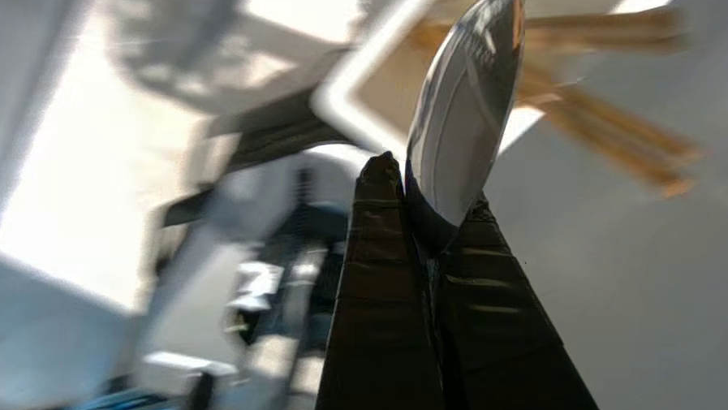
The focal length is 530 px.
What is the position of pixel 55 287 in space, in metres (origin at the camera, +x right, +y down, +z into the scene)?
(-0.665, 0.176, 1.131)

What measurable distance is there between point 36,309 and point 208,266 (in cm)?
68.4

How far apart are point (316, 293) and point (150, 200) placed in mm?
411

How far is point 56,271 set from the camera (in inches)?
43.58

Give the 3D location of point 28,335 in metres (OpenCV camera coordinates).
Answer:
(-0.782, 0.303, 1.221)

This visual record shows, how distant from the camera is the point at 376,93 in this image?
0.775 feet

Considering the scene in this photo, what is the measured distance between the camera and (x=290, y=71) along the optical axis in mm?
855

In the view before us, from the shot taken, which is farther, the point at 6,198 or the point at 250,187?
the point at 6,198

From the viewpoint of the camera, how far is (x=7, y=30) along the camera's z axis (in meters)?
0.82

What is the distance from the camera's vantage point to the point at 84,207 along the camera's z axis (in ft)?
3.33

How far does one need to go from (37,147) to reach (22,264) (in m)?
0.30

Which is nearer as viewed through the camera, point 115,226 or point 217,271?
point 217,271

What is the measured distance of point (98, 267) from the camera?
43.34 inches

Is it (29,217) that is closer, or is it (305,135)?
(305,135)

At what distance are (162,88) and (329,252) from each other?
0.40 metres

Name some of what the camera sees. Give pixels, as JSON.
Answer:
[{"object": "spoon", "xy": [465, 106]}]

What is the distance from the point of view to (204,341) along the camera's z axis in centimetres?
82.5

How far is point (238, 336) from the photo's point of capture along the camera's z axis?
2.705ft
